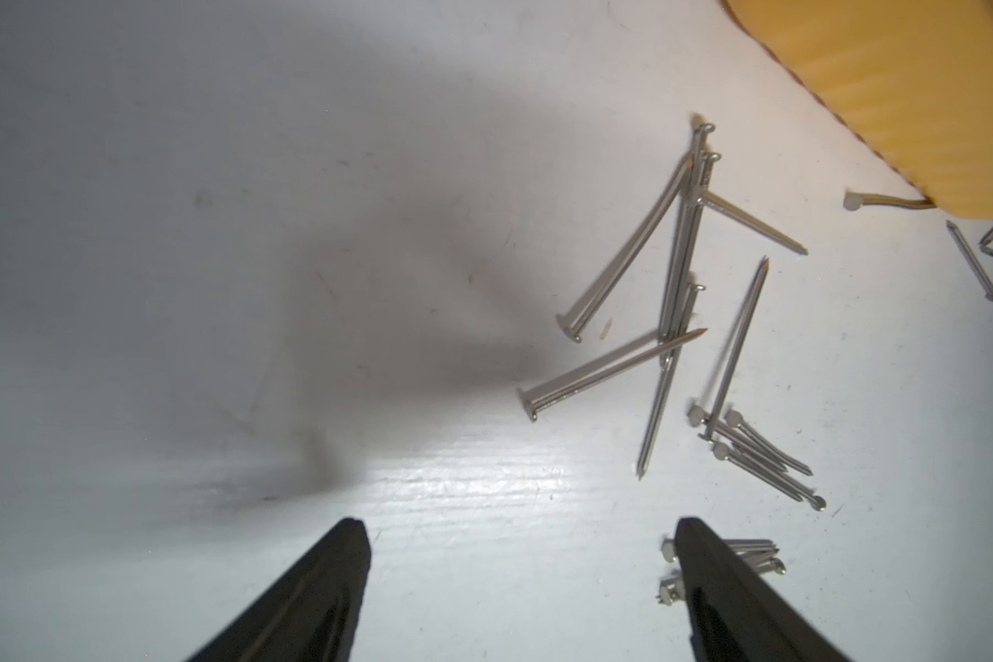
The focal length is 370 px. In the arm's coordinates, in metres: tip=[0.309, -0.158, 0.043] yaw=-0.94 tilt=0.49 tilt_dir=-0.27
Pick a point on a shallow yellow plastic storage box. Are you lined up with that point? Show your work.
Shallow yellow plastic storage box: pixel (935, 74)
Going straight down, the gripper lands at: (488, 470)
Gap right in the image ≈ 0.140 m
Gap up in the image ≈ 0.119 m
Image right, in the arm's axes = (cos(yaw), sin(yaw)) = (cos(-0.94), sin(-0.94)) = (0.590, -0.808)
Image up, in the arm's axes = (-sin(yaw), cos(yaw)) = (0.808, 0.590)
Move = gap right * image right + gap up * image up = 0.140 * (0.590, -0.808) + 0.119 * (0.808, 0.590) = (0.179, -0.043) m
New position = tip + move = (0.309, -0.158) + (0.179, -0.043) = (0.488, -0.201) m
Distance to move = sqrt(0.179^2 + (-0.043)^2) = 0.184 m
Lined up (within 0.02 m)? 0.184 >= 0.02, so no
